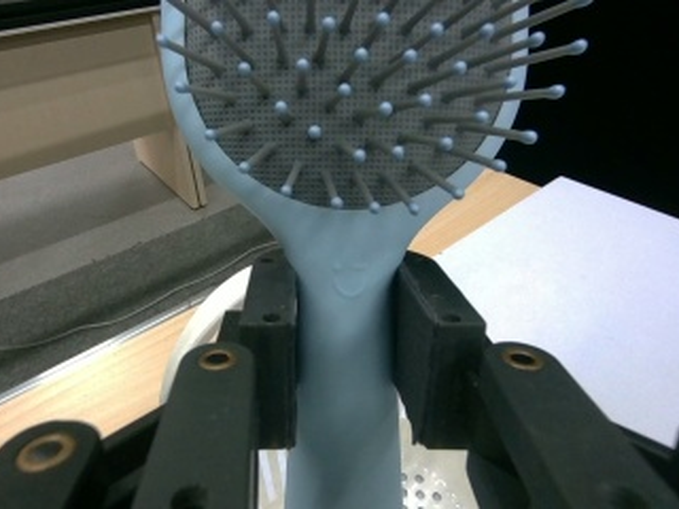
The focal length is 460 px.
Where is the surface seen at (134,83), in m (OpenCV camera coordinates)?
(-0.655, -0.546, 1.421)

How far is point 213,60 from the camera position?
0.077m

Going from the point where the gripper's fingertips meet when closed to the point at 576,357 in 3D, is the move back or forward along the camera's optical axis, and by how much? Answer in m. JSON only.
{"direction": "forward", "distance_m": 0.211}

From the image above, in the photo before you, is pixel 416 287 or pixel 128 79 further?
pixel 128 79

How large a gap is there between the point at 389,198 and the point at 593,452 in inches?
1.97

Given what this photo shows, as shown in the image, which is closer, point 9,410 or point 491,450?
point 491,450

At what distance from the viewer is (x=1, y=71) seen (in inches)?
46.53

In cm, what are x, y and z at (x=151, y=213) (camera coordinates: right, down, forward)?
(-74.3, -16.3, 176.7)

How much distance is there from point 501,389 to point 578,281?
35.8cm

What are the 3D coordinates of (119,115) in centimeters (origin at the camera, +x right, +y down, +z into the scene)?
(-71.4, -45.2, 144.1)

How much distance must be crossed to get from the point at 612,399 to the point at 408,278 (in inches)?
10.76

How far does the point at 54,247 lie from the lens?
1578 mm

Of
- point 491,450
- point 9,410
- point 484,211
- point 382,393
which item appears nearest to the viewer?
point 491,450

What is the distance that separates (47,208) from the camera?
1768 millimetres

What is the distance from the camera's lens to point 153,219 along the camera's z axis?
173.2 centimetres

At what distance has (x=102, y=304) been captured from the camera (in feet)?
4.452

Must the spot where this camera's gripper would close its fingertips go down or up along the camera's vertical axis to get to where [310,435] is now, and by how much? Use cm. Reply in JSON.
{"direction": "down", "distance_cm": 3.0}

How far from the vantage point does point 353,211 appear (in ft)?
0.287

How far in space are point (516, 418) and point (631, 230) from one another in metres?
0.451

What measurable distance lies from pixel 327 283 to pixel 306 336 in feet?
0.041

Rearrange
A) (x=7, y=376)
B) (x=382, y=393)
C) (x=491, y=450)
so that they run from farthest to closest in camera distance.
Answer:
(x=7, y=376) > (x=382, y=393) > (x=491, y=450)

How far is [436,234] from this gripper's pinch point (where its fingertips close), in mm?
350

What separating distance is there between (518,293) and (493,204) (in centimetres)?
15.3

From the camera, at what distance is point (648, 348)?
331mm

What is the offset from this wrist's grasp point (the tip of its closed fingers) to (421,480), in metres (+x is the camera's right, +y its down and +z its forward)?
(0.043, 0.115, 0.139)

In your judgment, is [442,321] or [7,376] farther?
[7,376]

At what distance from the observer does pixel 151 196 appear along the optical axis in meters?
1.863
